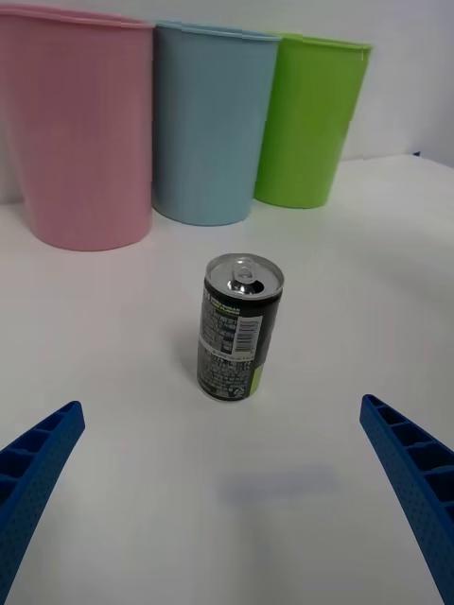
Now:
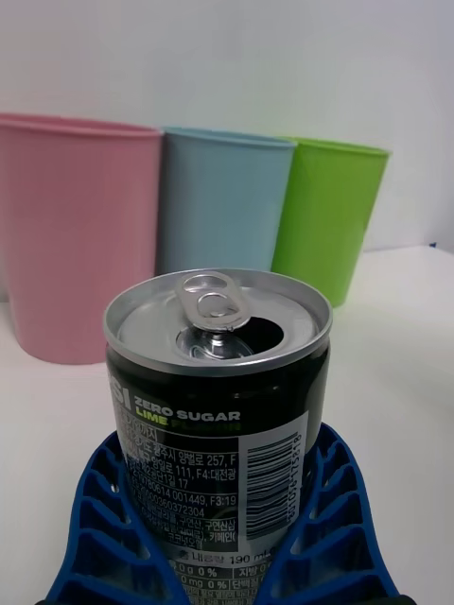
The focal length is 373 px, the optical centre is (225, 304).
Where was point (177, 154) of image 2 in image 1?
[168, 48]
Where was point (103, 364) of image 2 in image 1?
[112, 252]
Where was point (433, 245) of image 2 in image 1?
[417, 154]
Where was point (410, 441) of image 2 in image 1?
[372, 304]
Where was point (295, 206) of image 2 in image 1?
[281, 105]
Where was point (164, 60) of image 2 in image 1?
out of view
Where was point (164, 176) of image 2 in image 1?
[156, 72]
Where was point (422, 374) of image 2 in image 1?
[389, 258]
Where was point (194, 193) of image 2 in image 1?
[186, 89]
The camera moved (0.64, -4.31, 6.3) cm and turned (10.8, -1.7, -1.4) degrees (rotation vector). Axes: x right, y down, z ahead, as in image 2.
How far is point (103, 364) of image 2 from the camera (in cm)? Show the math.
In image 1: (112, 252)
Lens distortion: small
With the camera's turn undone = (112, 252) rotated by (-10.8, 1.7, 1.4) degrees = (125, 320)
Parallax in y = 320 - 364 = -44 px
Pixels from centre = 320 - 304 = 16 px
Depth = (focal length * move down - pixels from centre * move ahead) / parallax = (373 * (-4.31) - 16 * 6.3) / (-44) = (-1607.63 - 100.8) / (-44) = -1708.43 / (-44) = 38.8 cm
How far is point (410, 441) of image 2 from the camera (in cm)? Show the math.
In image 1: (372, 304)
Lens distortion: small
With the camera's turn undone = (372, 304) rotated by (-10.8, 1.7, 1.4) degrees = (387, 379)
Parallax in y = 379 - 441 = -62 px
Pixels from centre = 379 - 304 = 75 px
Depth = (focal length * move down - pixels from centre * move ahead) / parallax = (373 * (-4.31) - 75 * 6.3) / (-62) = (-1607.63 - 472.5) / (-62) = -2080.13 / (-62) = 33.6 cm
